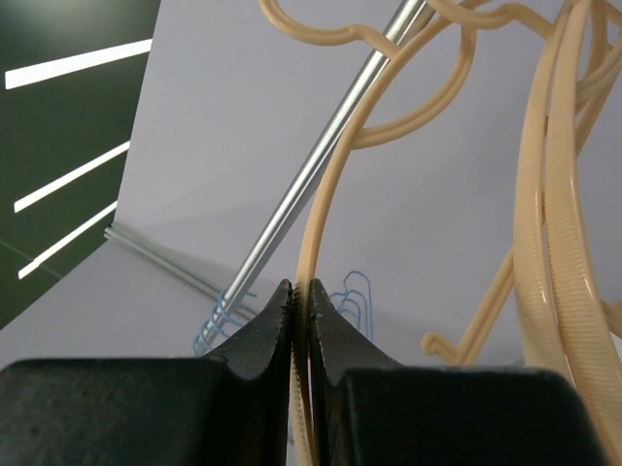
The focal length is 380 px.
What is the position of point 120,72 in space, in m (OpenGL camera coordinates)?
(-0.994, 0.858, -1.970)

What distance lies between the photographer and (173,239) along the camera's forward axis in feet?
2.959

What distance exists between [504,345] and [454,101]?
1.775 ft

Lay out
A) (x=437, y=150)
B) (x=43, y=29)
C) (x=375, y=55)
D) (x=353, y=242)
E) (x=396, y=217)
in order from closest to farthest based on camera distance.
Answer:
1. (x=375, y=55)
2. (x=437, y=150)
3. (x=396, y=217)
4. (x=353, y=242)
5. (x=43, y=29)

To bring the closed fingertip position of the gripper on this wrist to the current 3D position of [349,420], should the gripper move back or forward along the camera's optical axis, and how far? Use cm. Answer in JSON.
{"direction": "back", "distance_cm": 11.5}

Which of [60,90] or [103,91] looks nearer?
[60,90]

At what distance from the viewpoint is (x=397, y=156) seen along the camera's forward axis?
63.6cm

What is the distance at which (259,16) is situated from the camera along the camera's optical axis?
0.562 meters

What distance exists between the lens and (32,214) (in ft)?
6.346

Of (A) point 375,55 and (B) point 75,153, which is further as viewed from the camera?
(B) point 75,153

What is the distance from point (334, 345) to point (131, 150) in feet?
2.676

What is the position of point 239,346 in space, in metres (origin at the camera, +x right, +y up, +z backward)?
(-0.016, -0.025, -0.085)

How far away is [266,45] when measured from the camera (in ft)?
1.917

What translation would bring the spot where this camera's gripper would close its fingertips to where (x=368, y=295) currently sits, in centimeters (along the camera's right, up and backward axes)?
(13.0, -11.0, -68.5)

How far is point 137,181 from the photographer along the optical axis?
2.710ft

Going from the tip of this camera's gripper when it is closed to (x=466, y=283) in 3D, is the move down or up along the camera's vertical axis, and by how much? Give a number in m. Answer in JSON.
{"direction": "down", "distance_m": 0.074}

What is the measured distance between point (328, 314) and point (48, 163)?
2.245m

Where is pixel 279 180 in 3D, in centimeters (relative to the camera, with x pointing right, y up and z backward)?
(-6.0, 10.7, -72.5)

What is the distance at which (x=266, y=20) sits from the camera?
56.2cm

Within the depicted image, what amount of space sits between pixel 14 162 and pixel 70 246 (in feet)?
2.282

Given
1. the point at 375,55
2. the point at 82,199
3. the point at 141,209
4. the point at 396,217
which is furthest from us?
the point at 82,199

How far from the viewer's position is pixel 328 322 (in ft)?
0.330

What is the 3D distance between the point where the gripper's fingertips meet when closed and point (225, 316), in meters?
0.303

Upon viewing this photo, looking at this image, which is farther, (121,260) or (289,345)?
(121,260)

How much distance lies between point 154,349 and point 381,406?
888 millimetres

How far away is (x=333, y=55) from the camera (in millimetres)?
567

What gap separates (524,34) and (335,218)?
0.411 m
